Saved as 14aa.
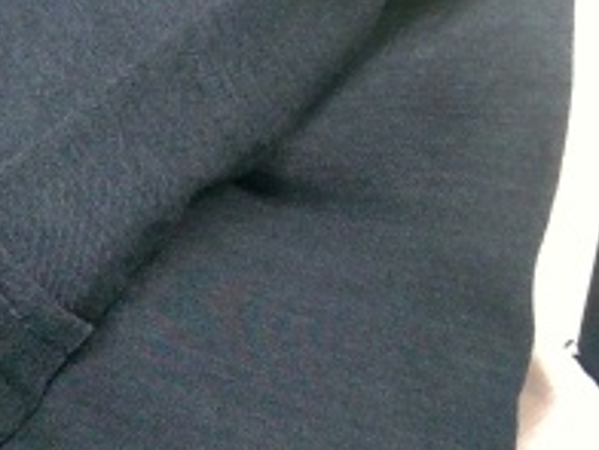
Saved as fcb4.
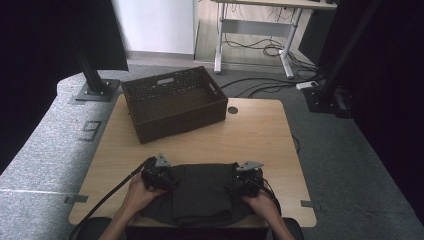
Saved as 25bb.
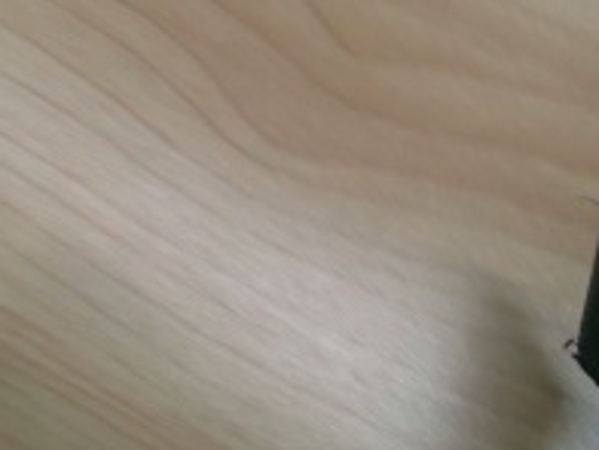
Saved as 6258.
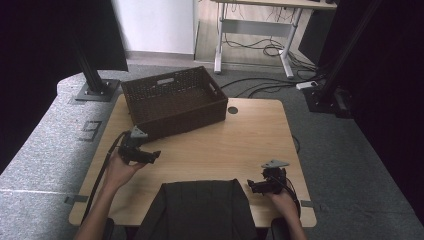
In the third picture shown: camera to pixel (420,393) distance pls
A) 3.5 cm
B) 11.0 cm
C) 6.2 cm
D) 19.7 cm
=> B
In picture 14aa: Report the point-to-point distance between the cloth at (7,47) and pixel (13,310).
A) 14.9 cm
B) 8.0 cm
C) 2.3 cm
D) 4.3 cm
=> D
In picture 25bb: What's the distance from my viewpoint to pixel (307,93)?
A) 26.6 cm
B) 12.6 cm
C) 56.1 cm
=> B
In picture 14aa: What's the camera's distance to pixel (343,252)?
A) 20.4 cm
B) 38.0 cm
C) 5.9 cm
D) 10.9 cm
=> D
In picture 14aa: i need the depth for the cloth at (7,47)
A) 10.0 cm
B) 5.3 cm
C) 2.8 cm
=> A
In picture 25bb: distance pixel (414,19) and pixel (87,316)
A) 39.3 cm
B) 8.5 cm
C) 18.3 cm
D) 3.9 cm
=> B
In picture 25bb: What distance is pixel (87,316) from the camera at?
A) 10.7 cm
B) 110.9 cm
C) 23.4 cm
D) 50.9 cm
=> A
